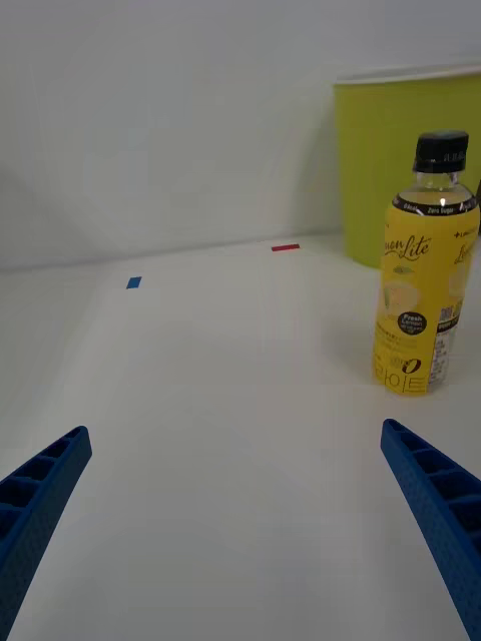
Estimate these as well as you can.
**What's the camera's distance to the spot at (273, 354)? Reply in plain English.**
In this image, the depth of the spot at (273, 354) is roughly 16.5 inches.

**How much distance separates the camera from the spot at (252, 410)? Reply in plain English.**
The spot at (252, 410) lies at roughly 13.9 inches from the camera.

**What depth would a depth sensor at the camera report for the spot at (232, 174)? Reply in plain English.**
In camera coordinates, the spot at (232, 174) has a depth of 24.3 inches.

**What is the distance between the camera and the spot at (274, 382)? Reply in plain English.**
The distance between the lens and the spot at (274, 382) is 15.0 inches.

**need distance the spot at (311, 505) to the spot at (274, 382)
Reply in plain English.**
A string stretched from the spot at (311, 505) to the spot at (274, 382) would measure 5.3 inches.

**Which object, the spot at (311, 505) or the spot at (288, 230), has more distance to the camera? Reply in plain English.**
Of the two, the spot at (311, 505) and the spot at (288, 230), the farther is the spot at (288, 230).

